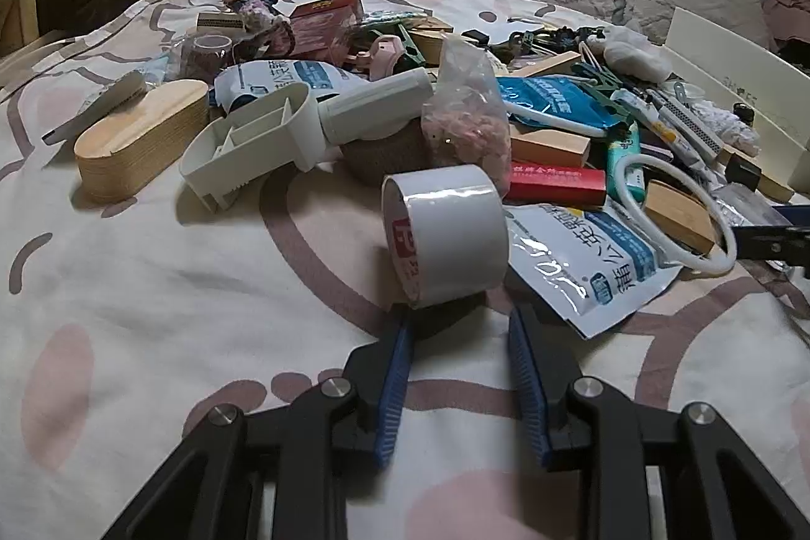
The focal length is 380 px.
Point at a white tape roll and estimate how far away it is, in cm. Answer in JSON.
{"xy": [443, 217], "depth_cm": 9.9}
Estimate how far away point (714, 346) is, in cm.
11.7
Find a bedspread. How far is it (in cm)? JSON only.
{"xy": [298, 248], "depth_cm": 12.2}
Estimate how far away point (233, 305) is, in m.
0.099
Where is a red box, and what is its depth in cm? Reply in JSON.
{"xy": [532, 184], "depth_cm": 16.7}
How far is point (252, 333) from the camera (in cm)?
9.5
